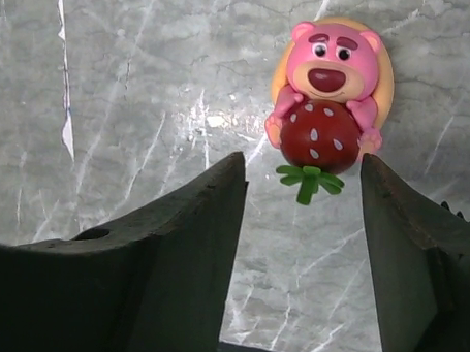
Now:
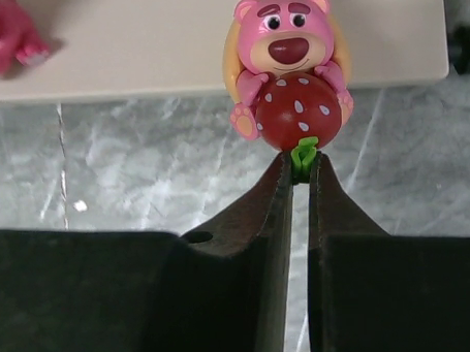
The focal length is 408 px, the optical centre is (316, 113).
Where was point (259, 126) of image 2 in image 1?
moved
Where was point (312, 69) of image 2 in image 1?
moved
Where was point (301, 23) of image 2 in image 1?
moved
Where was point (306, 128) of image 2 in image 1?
moved
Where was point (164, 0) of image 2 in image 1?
out of view
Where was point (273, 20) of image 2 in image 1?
moved
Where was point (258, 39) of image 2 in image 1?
moved
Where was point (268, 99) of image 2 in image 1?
moved
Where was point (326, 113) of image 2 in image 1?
moved
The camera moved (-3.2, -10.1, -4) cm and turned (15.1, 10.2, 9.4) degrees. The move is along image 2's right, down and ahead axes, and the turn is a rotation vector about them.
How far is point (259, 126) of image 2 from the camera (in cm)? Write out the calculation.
Same point in image 1: it moved, so can't triangulate
Estimated depth ≈ 14.4 cm
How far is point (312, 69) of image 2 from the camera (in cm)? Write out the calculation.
Same point in image 1: it moved, so can't triangulate
Estimated depth ≈ 15.0 cm
